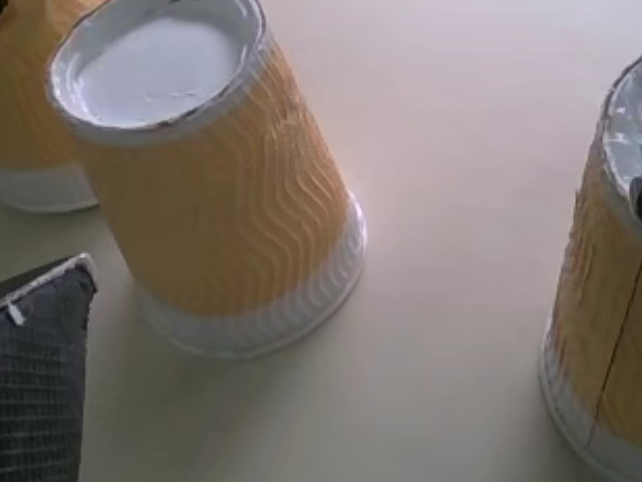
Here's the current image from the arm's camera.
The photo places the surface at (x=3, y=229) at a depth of 26.3 centimeters.
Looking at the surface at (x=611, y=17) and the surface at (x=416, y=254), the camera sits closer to the surface at (x=416, y=254).
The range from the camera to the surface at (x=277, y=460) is 20.9 centimeters.
